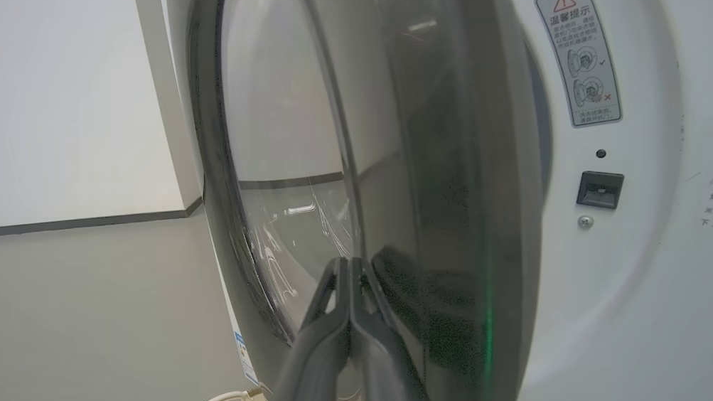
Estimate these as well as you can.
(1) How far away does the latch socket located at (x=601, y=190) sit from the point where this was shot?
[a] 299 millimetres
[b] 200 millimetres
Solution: b
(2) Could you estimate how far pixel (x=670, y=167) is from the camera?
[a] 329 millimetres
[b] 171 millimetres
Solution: b
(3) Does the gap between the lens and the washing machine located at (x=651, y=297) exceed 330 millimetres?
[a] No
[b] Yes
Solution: a
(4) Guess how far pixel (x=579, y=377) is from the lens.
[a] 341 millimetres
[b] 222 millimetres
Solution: b
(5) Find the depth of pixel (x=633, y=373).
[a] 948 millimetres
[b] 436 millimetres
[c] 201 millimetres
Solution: c
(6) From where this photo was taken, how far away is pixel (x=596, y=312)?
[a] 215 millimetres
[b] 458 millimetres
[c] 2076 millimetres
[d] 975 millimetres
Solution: a
